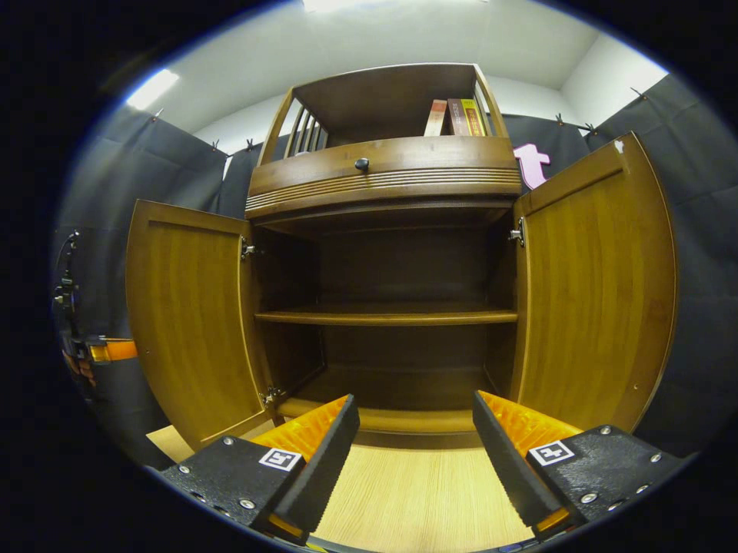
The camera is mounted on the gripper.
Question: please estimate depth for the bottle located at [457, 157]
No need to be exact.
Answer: Not visible.

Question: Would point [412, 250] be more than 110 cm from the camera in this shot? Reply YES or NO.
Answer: NO.

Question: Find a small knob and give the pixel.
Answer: [362, 163]

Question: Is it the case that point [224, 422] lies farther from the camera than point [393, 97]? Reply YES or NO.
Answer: NO.

